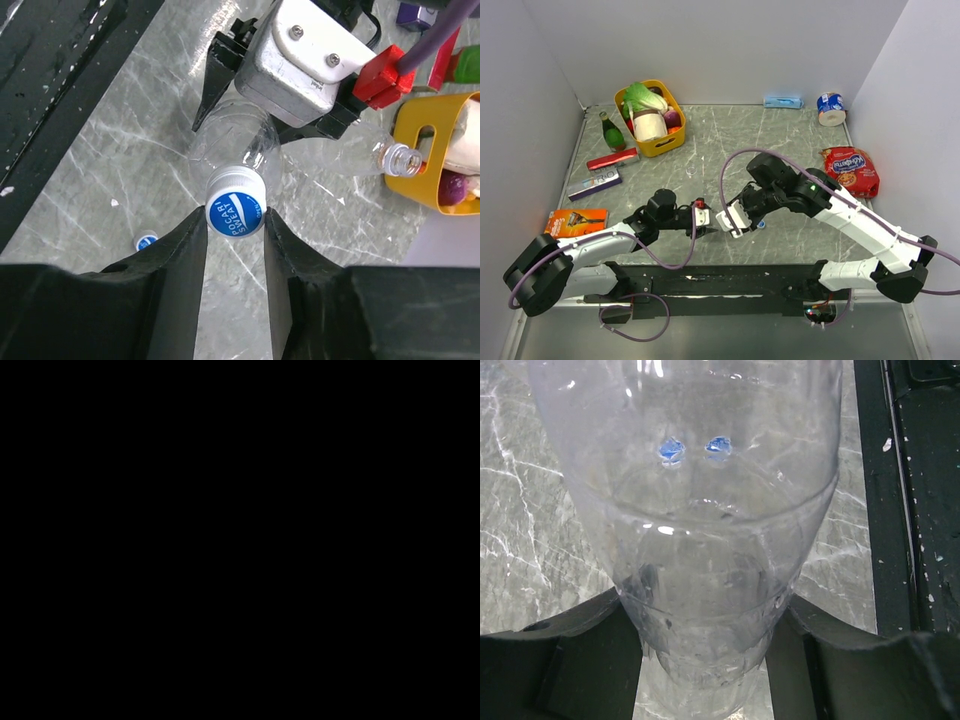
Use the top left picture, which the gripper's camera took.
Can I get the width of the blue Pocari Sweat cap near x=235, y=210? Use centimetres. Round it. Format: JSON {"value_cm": 3}
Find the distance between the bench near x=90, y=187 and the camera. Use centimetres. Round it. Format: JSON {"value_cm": 34}
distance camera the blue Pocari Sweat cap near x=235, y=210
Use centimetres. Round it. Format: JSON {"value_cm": 14}
